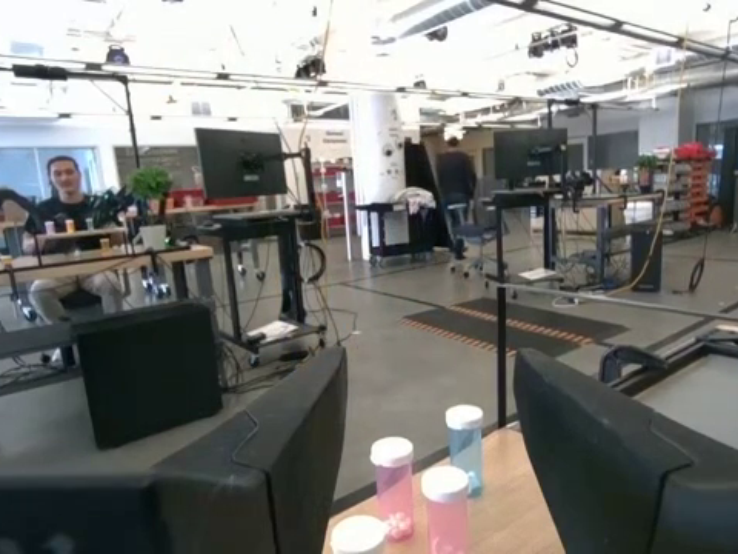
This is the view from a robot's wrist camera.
Depth estimate for point (546, 103), please.
Options: 4.56 metres | 2.08 metres
4.56 metres
Let me know the depth of point (326, 191).
Options: 21.57 metres | 2.06 metres | 4.51 metres | 9.86 metres
4.51 metres
Which of the two, point (598, 130) or point (726, 293), is further from the camera?
Options: point (726, 293) | point (598, 130)
point (598, 130)
Of the two, point (57, 240) and point (180, 57), which is closest to the camera?
Options: point (57, 240) | point (180, 57)
point (57, 240)
I'd like to know the distance between point (598, 130) and point (119, 405).
Options: 6.89 metres | 4.39 metres
4.39 metres
Please give distance of point (546, 103) from point (180, 57).
Options: 3.24 metres | 6.26 metres | 1.67 metres | 0.86 metres
3.24 metres
From the camera, how far is point (119, 405)?
Options: 6.83 metres | 3.85 metres | 2.18 metres
2.18 metres
